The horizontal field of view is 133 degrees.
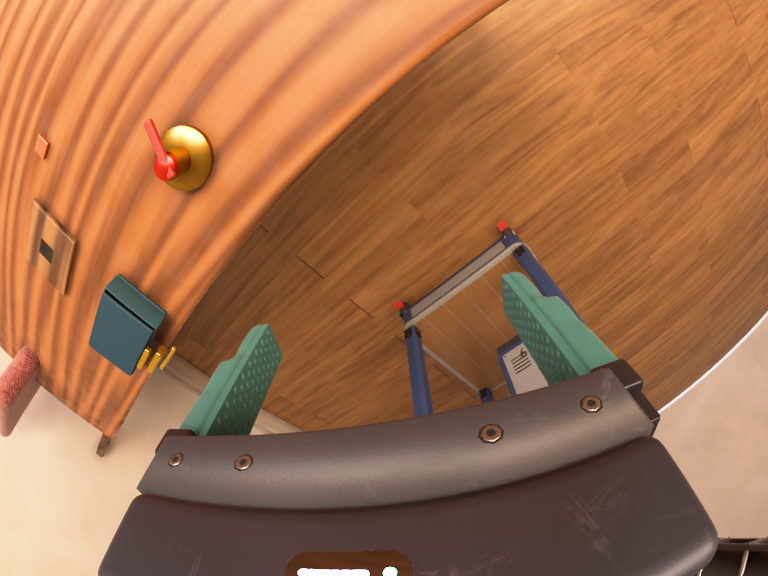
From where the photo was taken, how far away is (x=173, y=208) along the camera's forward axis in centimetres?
33.6

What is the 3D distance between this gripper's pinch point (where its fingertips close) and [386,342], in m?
1.345

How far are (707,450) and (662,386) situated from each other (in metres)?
0.847

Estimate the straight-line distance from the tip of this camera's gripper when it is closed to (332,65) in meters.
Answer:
0.259

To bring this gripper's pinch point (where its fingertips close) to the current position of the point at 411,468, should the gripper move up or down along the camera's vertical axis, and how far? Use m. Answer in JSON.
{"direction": "down", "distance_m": 0.017}

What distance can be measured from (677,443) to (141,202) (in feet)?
11.845

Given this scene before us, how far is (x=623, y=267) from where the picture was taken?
1.288 metres

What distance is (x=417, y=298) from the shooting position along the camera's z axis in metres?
1.346

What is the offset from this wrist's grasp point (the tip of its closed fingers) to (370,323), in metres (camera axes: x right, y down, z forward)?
(-0.058, 0.138, 1.260)

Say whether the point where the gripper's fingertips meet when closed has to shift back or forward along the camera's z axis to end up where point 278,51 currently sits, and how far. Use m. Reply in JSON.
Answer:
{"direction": "forward", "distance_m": 0.101}

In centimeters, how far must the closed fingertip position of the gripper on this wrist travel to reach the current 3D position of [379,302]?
120.0

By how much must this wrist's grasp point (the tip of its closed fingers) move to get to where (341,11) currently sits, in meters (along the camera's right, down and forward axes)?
(-0.041, -0.275, 0.082)

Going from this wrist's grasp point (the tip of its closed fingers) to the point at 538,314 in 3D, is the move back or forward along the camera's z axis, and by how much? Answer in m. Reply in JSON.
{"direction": "back", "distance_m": 0.045}

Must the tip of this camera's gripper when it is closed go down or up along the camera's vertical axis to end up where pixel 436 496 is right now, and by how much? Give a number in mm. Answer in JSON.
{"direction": "down", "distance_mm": 19}

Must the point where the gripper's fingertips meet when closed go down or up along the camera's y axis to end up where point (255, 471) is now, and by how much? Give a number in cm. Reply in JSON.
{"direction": "down", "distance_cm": 2.3}

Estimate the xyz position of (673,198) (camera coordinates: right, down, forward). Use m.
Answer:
(1.345, -0.416, 1.083)

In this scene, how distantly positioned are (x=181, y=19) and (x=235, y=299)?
4.036ft

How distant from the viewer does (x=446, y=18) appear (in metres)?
0.240

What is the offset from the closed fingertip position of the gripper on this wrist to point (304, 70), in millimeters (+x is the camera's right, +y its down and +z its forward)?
(-78, -225, 114)

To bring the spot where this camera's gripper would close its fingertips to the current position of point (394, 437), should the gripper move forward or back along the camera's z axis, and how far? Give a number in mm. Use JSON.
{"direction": "back", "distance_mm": 93}
